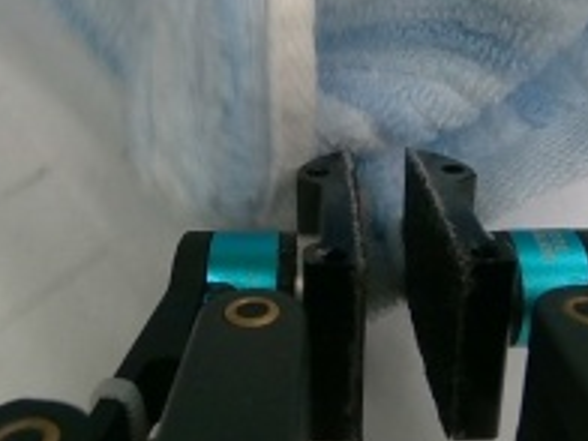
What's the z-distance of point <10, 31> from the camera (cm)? 12.7 centimeters.
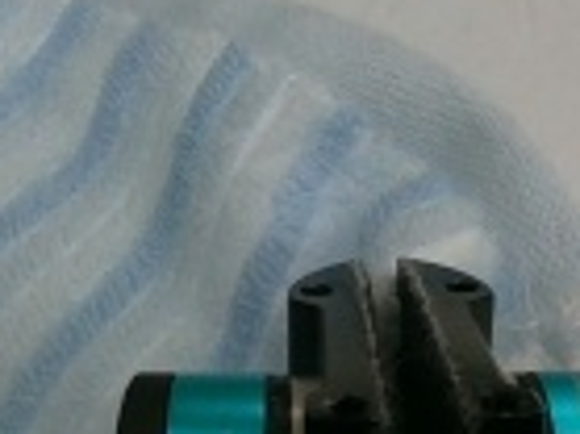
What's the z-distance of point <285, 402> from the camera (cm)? 8.1 centimeters.
